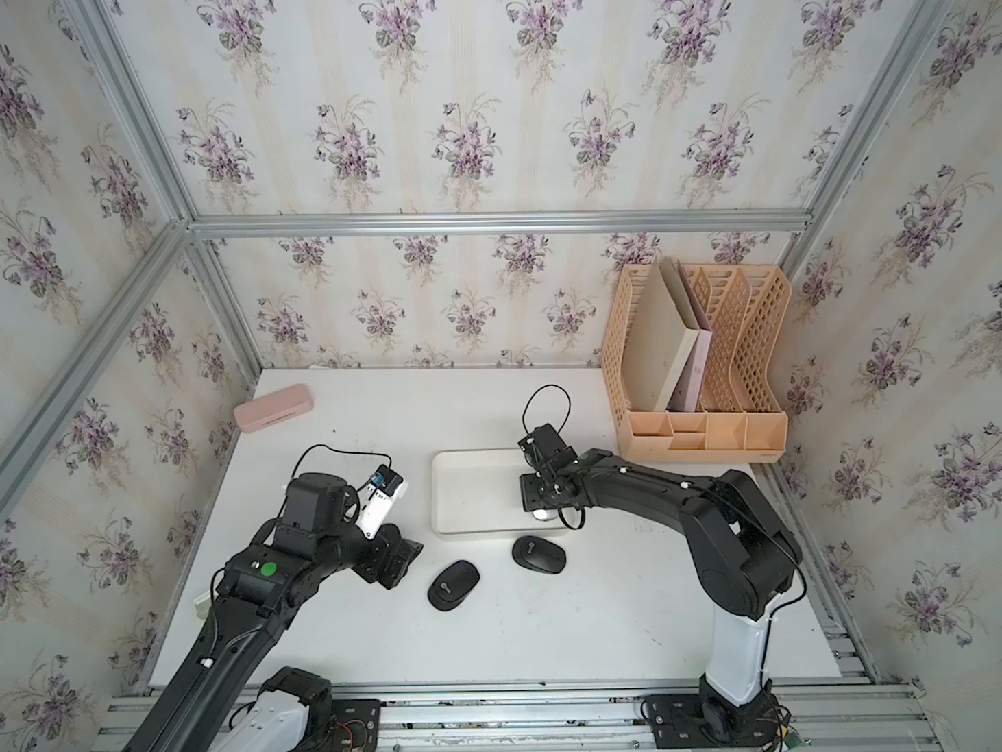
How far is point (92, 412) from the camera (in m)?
0.754
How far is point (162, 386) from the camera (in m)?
0.915
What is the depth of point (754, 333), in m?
1.139
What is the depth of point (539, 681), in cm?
80.0
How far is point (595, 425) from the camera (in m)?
1.123
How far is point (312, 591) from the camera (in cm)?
54.7
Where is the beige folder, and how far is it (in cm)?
(660, 332), 100.9 cm
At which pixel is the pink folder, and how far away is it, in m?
(687, 397), 1.006 m
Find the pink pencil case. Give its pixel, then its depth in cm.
(262, 410), 111.5 cm
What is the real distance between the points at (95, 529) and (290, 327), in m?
0.586
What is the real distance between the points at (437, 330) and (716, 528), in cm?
82.6
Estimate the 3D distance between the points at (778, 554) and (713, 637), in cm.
16.2
